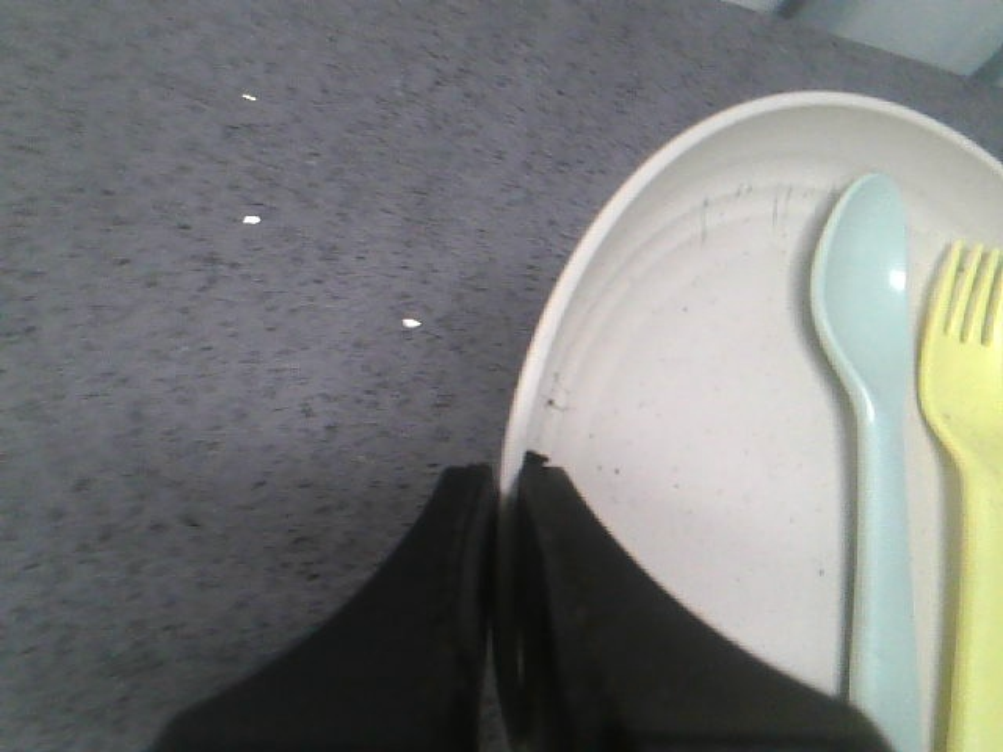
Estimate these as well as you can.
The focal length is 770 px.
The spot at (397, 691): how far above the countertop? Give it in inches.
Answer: 7.6 in
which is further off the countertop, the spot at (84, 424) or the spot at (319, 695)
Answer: the spot at (319, 695)
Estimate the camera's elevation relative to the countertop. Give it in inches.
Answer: 10.3 in
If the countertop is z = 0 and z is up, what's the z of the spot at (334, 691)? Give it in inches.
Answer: 7.5 in
